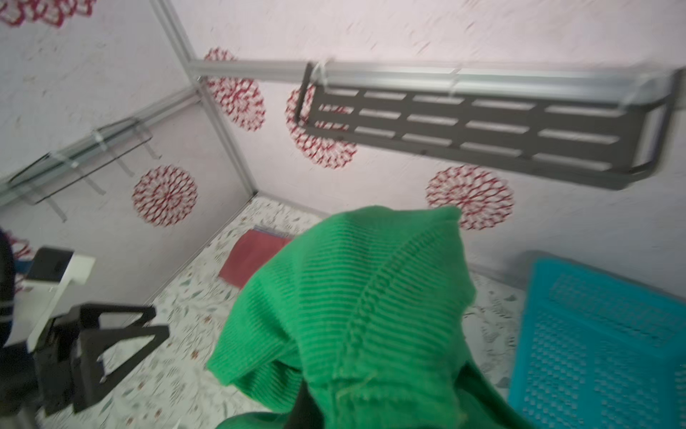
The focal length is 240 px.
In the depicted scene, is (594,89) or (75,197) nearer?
(594,89)

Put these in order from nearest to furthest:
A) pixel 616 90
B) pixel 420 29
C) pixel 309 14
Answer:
pixel 616 90, pixel 420 29, pixel 309 14

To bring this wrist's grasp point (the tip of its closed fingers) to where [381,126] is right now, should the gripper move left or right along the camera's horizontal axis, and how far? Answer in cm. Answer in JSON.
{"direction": "right", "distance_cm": 7.2}

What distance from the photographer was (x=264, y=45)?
20.29 inches

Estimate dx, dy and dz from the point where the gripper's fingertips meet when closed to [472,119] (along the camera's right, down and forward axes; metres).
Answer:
(0.198, -0.176, 0.264)

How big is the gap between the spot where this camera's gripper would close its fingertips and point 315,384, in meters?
0.031

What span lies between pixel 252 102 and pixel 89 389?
0.602 meters

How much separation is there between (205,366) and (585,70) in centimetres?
82.3

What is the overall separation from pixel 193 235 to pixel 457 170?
81.0 centimetres

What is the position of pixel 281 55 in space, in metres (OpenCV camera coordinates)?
(-0.128, -0.306, 0.512)

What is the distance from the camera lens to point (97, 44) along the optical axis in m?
0.507

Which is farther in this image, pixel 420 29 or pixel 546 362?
pixel 546 362

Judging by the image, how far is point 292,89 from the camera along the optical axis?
560mm

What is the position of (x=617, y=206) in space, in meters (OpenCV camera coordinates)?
(0.455, -0.003, 0.392)

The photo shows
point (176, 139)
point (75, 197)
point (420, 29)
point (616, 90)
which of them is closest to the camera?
point (616, 90)

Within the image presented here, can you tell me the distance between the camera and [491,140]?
34.5 cm

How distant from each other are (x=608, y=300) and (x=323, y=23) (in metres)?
0.707

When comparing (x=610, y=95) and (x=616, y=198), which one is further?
(x=616, y=198)

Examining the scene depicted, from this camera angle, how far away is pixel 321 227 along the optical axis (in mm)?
94

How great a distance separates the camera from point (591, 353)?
1.452 ft

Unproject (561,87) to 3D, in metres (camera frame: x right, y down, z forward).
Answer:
(0.286, -0.147, 0.310)

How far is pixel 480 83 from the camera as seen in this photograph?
0.349 m

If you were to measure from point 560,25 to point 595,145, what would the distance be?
5.71 inches

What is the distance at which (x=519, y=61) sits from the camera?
1.088ft

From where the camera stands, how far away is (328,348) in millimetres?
68

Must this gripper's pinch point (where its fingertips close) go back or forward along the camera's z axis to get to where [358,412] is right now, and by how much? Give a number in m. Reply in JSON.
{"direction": "back", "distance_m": 0.036}

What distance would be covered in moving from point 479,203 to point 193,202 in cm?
82.2
